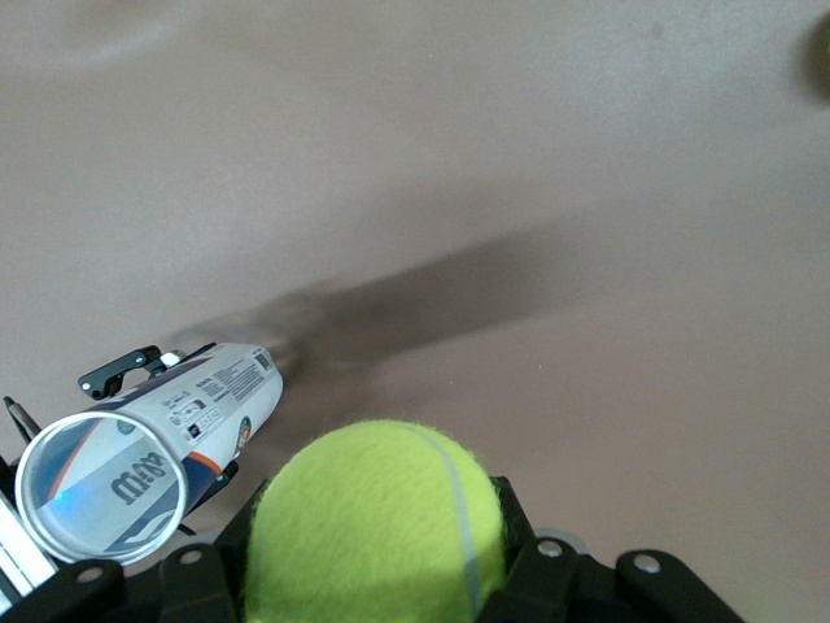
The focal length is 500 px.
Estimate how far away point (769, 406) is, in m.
0.451
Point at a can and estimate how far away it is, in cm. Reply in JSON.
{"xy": [110, 476], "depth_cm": 29.1}
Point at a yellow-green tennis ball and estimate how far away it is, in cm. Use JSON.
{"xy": [379, 526], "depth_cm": 11.3}
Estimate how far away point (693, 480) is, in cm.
48.9
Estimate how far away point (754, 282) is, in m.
0.419
